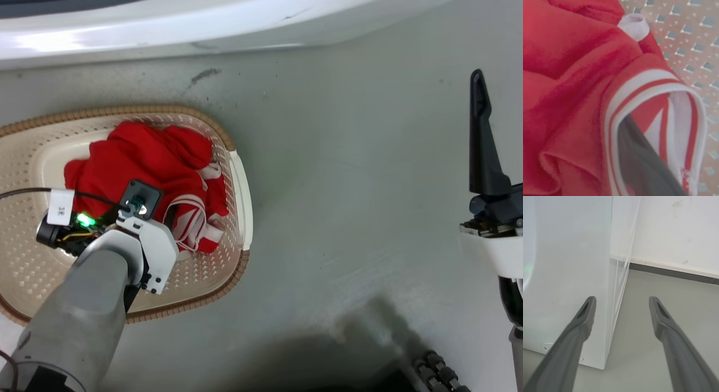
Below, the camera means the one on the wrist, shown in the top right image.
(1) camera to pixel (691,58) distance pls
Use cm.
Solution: 17.9 cm.
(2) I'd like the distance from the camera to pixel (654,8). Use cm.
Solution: I'd estimate 17.9 cm.
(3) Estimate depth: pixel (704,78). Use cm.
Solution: I'd estimate 17.8 cm.
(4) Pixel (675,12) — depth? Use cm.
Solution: It's 16.9 cm away.
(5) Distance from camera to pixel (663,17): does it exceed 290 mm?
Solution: No.
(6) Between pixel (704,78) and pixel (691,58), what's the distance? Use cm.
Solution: I get 1.6 cm.
